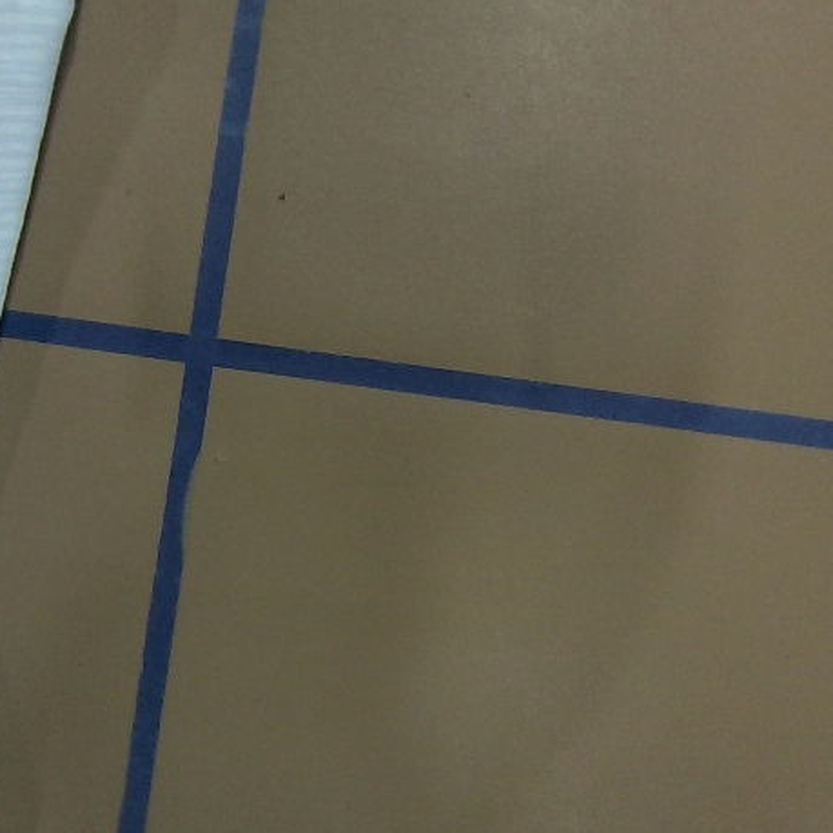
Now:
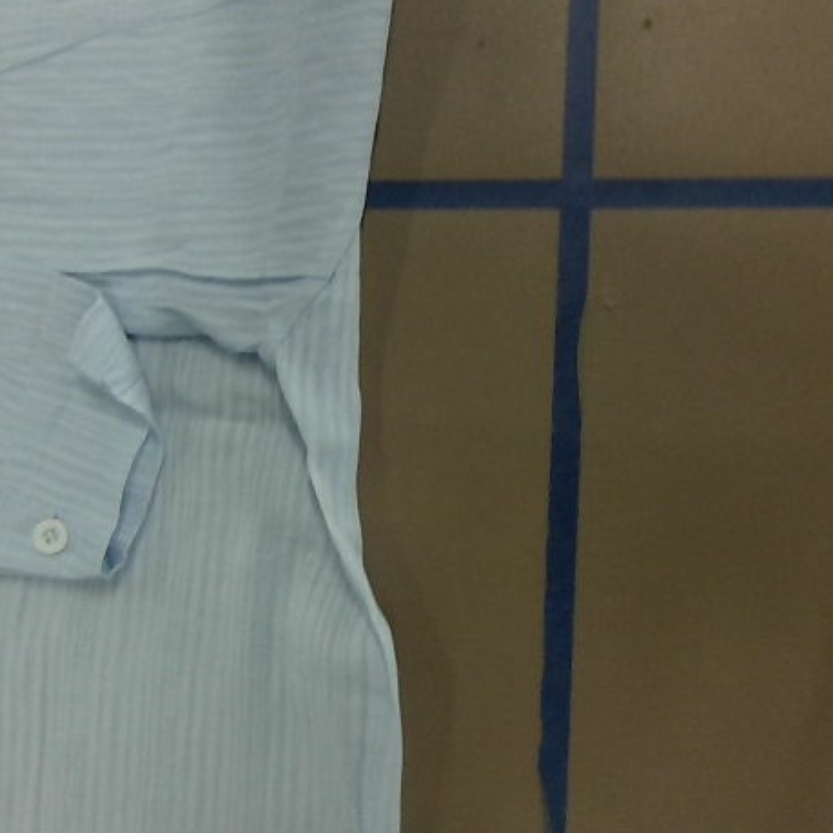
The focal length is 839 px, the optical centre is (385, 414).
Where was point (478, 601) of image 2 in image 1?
[70, 729]
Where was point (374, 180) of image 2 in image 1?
[12, 311]
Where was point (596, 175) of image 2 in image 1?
[220, 335]
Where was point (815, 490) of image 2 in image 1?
[383, 651]
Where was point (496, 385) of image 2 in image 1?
[107, 525]
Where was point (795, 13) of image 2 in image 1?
[414, 209]
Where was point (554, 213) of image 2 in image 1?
[179, 365]
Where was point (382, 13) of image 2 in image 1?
[20, 155]
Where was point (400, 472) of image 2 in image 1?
[8, 599]
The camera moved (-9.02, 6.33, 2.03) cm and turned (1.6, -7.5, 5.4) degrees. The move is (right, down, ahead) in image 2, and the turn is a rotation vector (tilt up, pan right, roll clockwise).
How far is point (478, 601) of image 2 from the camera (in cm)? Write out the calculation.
Same point in image 1: (70, 729)
Lens distortion: small
Without the rotation = (70, 729) rotated by (-1.6, 7.5, -5.4) degrees = (218, 766)
Disparity in x = 218 − 478 = -260 px
Pixels from centre = 218 − 385 = -167 px
Depth = (focal length × move right − pixels from centre × move ahead) ÷ disparity = (839 × (-9.02) − (-167) × 2.03) ÷ (-260) = (-7567.78 − (-339.01)) ÷ (-260) = -7228.77 ÷ (-260) = 27.8 cm
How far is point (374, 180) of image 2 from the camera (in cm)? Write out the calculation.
Same point in image 1: (12, 311)
Lens distortion: small
Without the rotation = (12, 311) rotated by (-1.6, 7.5, -5.4) degrees = (131, 368)
Disparity in x = 131 − 374 = -243 px
Pixels from centre = 131 − 385 = -254 px
Depth = (focal length × move right − pixels from centre × move ahead) ÷ disparity = (839 × (-9.02) − (-254) × 2.03) ÷ (-243) = (-7567.78 − (-515.62)) ÷ (-243) = -7052.16 ÷ (-243) = 29.0 cm
